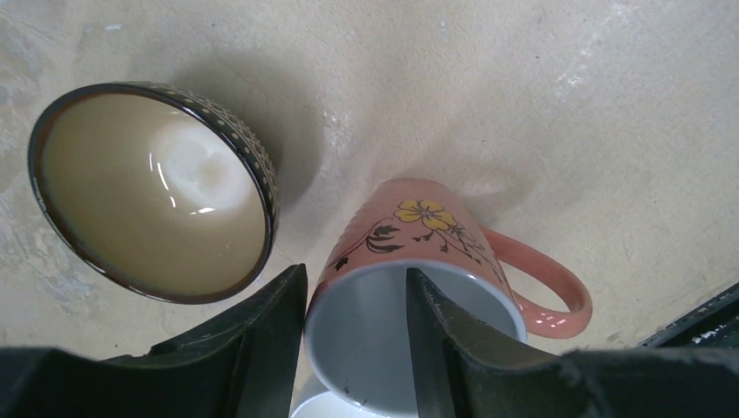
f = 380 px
shallower of the pink mug near <417, 252> and the surface at <165, 32>	the pink mug near <417, 252>
dist the surface at <494, 122> to the pink mug near <417, 252>	107 millimeters
the surface at <142, 71> distance from viewpoint	202 millimeters
the surface at <313, 30> observed depth	185 millimeters
depth margin the surface at <471, 162> over the surface at <486, 305>	71 millimeters
distance from camera to the surface at <494, 122>	198 millimeters
the surface at <378, 40> depth from viewpoint	184 millimeters
